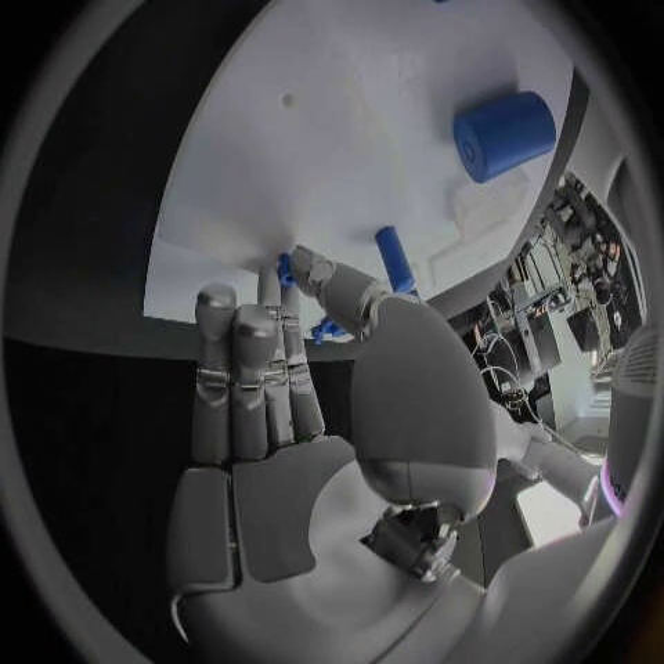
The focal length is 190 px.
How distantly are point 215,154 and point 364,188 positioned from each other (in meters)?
0.084

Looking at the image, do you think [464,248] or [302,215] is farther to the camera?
[464,248]

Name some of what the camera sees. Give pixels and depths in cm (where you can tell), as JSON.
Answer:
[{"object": "thick blue cylinder", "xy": [505, 133]}, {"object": "small blue peg", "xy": [285, 269], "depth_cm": 11.9}]

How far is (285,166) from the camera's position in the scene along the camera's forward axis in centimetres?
7.5

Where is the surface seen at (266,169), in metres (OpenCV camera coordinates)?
(-0.028, -0.061, 0.072)

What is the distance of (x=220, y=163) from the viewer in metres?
0.062

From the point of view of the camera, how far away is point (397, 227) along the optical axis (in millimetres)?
139

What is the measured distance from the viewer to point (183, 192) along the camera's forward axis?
6.4 centimetres

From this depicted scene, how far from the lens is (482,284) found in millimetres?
360

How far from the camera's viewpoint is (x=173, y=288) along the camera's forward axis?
12.3 centimetres

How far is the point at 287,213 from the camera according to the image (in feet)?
0.329

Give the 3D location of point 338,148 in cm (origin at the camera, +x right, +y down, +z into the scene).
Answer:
(0.6, -7.3, 7.6)

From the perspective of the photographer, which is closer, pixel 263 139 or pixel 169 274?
pixel 263 139

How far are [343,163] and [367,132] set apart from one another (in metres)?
0.019

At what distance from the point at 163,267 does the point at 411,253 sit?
0.745 feet

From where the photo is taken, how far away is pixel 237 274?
5.48 inches

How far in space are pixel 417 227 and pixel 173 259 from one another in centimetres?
19.6

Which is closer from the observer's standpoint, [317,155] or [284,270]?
[317,155]
